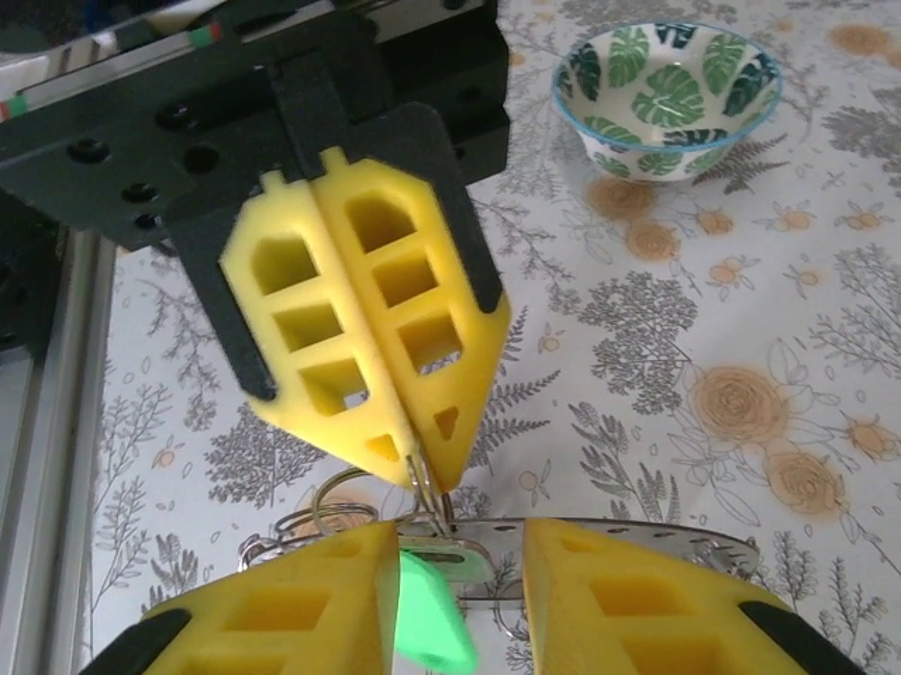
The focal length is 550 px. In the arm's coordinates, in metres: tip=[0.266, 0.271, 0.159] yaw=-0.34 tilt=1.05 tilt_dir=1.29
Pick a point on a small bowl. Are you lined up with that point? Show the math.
Small bowl: pixel (658, 97)
Spot straight below the gripper: (496, 643)
Error right in the picture ≈ 0.124 m
Error up in the picture ≈ 0.307 m
Picture right, in the arm's axes = (cos(yaw), sin(yaw)) = (cos(-0.34), sin(-0.34)) = (0.943, -0.333)
Picture up, in the arm's axes = (-sin(yaw), cos(yaw)) = (0.333, 0.943)
Move = error right × picture right + error up × picture up = 0.124 × (0.943, -0.333) + 0.307 × (0.333, 0.943) = (0.219, 0.248) m
Target = tip + move = (0.266, 0.271) + (0.219, 0.248) = (0.485, 0.519) m
Length of the move = √(0.219² + 0.248²) = 0.331 m
Lined up (within 0.02 m)? 0.331 ≥ 0.02, so no
